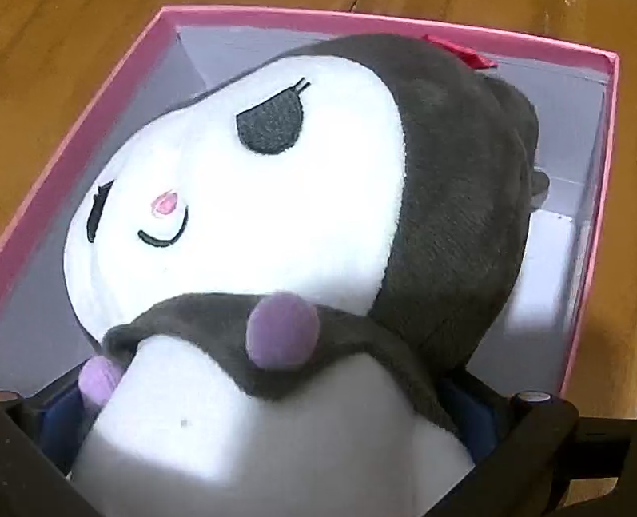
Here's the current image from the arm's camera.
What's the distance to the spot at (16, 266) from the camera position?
8.6in

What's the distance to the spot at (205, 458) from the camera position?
3.4in

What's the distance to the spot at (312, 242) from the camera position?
4.5in

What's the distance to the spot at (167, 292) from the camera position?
4.7in

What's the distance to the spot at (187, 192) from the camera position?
4.9in

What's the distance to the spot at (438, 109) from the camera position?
4.9in

